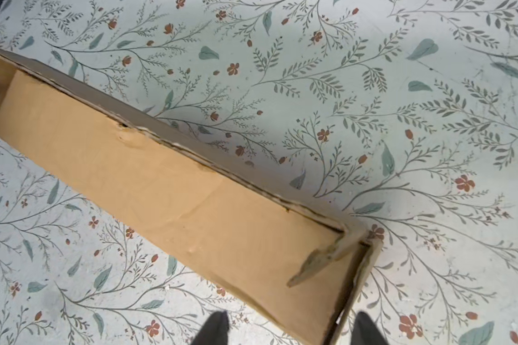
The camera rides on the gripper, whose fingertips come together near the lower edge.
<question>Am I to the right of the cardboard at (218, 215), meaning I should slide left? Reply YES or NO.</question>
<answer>YES</answer>
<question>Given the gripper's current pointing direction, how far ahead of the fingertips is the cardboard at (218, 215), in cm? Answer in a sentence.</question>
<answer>In the gripper's forward direction, the gap from the tips to the cardboard at (218, 215) measures 7 cm.</answer>
